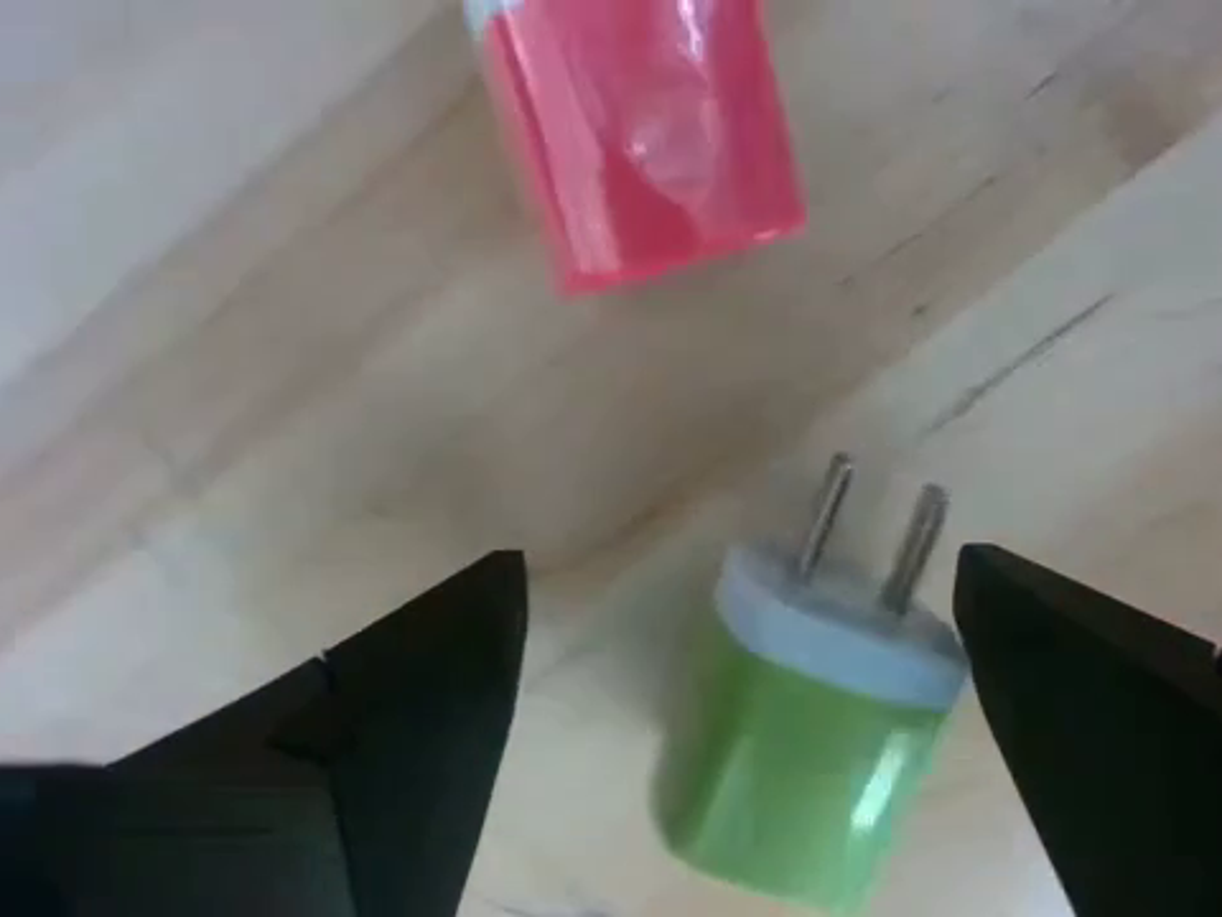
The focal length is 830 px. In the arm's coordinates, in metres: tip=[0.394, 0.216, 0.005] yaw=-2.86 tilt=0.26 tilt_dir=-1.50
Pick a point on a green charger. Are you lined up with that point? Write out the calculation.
Green charger: pixel (813, 727)
Spot straight below the gripper: (763, 591)
Error right in the picture ≈ 0.004 m
Error up in the picture ≈ -0.013 m
Picture right, in the arm's axes = (cos(yaw), sin(yaw)) = (cos(-2.86), sin(-2.86)) = (-0.961, -0.278)
Picture up, in the arm's axes = (-sin(yaw), cos(yaw)) = (0.278, -0.961)
Move = error right × picture right + error up × picture up = 0.004 × (-0.961, -0.278) + (-0.013) × (0.278, -0.961) = (-0.007, 0.011) m
Target = tip + move = (0.394, 0.216) + (-0.007, 0.011) = (0.387, 0.227) m
Distance to move = √((-0.007)² + 0.011²) = 0.013 m
Lined up (within 0.02 m)? 0.013 < 0.02, so yes
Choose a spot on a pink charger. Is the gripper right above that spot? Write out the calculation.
Pink charger: pixel (635, 141)
Spot straight below the gripper: (763, 591)
Error right in the picture ≈ -0.017 m
Error up in the picture ≈ 0.052 m
Picture right, in the arm's axes = (cos(yaw), sin(yaw)) = (cos(-2.86), sin(-2.86)) = (-0.961, -0.278)
Picture up, in the arm's axes = (-sin(yaw), cos(yaw)) = (0.278, -0.961)
Move = error right × picture right + error up × picture up = -0.017 × (-0.961, -0.278) + 0.052 × (0.278, -0.961) = (0.031, -0.045) m
Target = tip + move = (0.394, 0.216) + (0.031, -0.045) = (0.425, 0.171) m
Distance to move = √(0.031² + (-0.045)²) = 0.055 m
Lined up (within 0.02 m)? 0.055 ≥ 0.02, so no
